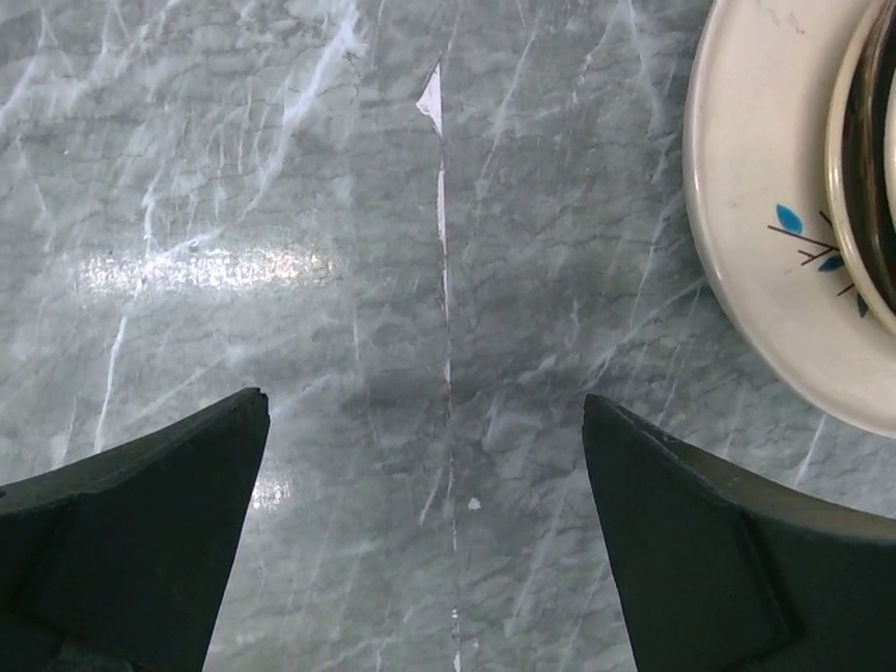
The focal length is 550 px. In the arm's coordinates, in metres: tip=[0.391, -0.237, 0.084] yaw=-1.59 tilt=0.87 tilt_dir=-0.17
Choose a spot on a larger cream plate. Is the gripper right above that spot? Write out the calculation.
Larger cream plate: pixel (770, 55)
Where the gripper would land: (402, 379)
Error right in the picture: about 0.115 m
Error up in the picture: about 0.111 m
Picture right, in the arm's axes = (cos(yaw), sin(yaw)) = (cos(-1.59), sin(-1.59)) = (-0.019, -1.000)
Picture up, in the arm's axes = (-sin(yaw), cos(yaw)) = (1.000, -0.019)
Move = error right * picture right + error up * picture up = 0.115 * (-0.019, -1.000) + 0.111 * (1.000, -0.019) = (0.109, -0.117) m
Target = tip + move = (0.391, -0.237) + (0.109, -0.117) = (0.500, -0.354) m
Distance to move = sqrt(0.109^2 + (-0.117)^2) = 0.160 m
Lined up (within 0.02 m)? 0.160 >= 0.02, so no
